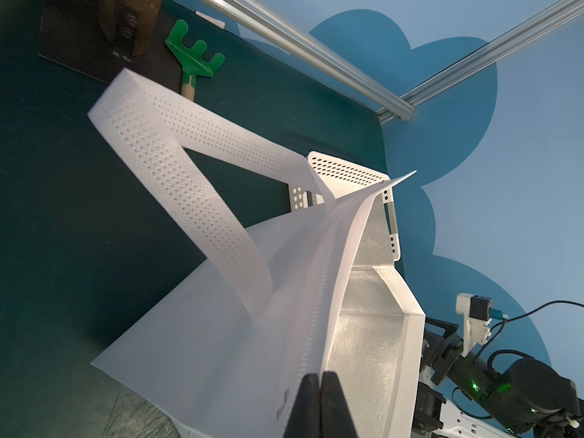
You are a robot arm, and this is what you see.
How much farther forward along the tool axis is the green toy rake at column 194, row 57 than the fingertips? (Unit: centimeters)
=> Estimated 37.8cm.
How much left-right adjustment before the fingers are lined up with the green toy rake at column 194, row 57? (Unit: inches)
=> Should be 7.6in left.
